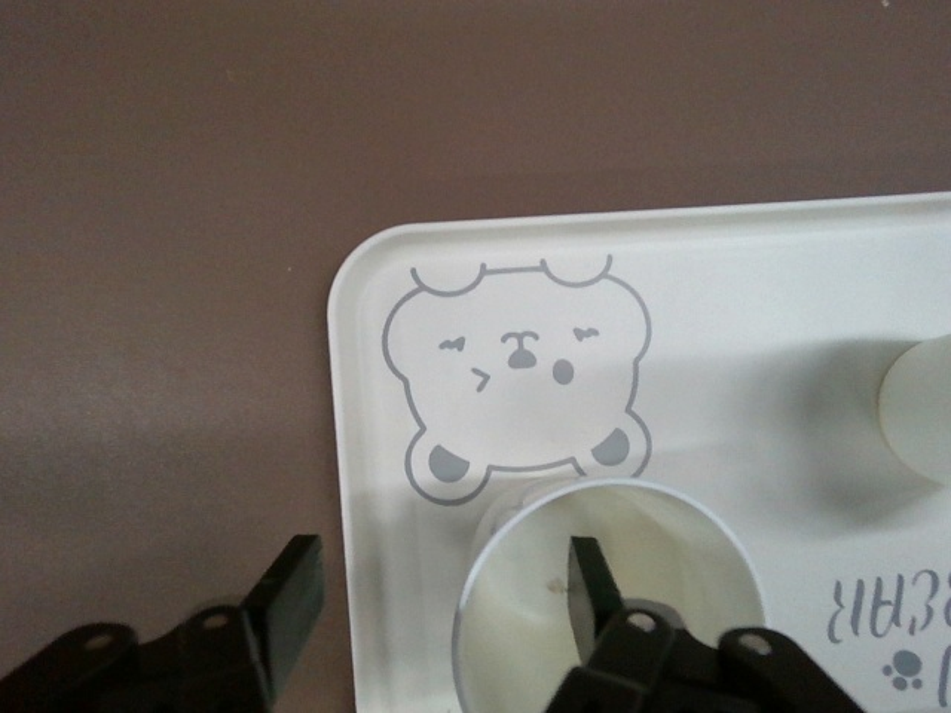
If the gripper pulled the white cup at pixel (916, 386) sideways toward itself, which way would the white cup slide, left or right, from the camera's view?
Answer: left
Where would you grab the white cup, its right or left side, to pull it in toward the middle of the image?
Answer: left
